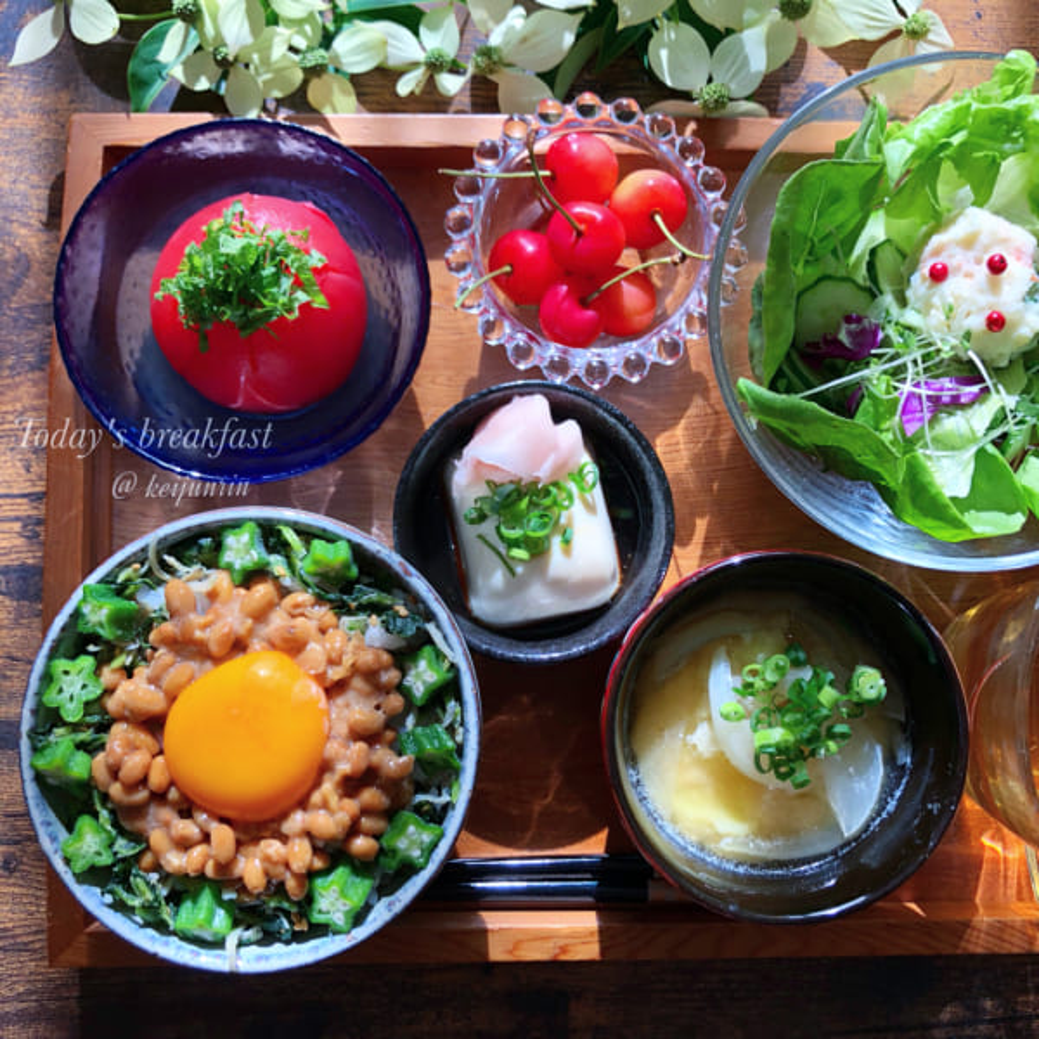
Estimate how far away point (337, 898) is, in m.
0.34
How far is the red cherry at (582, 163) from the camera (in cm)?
39.2
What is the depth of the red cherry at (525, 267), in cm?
39.5
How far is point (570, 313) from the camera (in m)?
0.39
